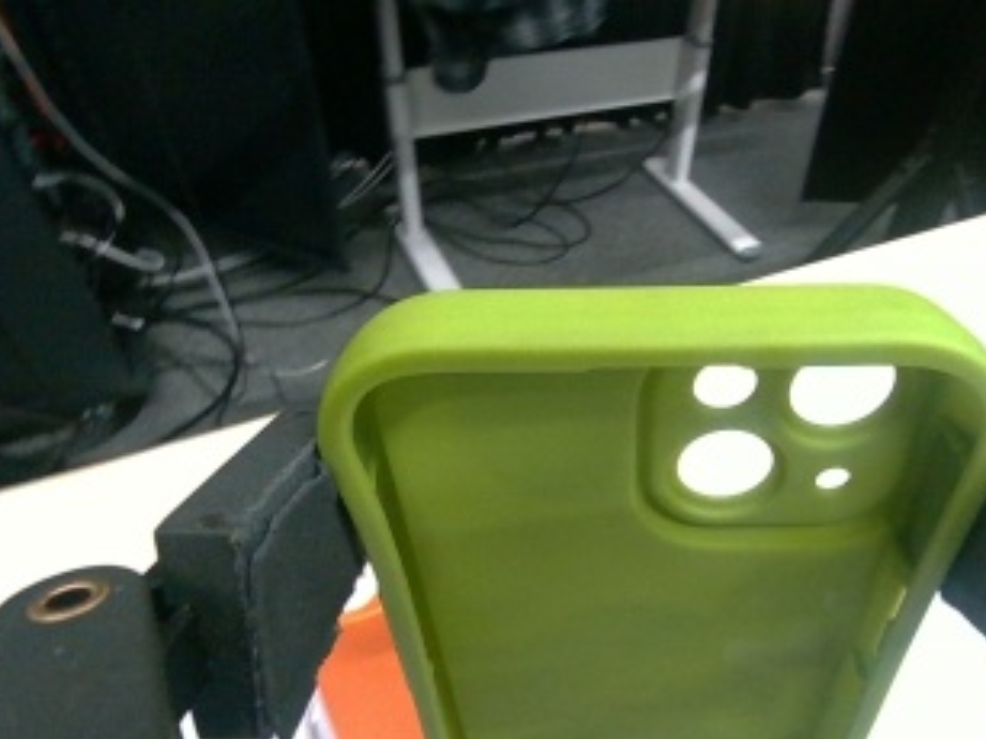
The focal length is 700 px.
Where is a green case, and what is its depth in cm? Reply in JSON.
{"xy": [653, 618], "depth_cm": 10.4}
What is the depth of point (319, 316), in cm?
150.1
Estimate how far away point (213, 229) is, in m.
1.495
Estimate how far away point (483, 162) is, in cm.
200.3
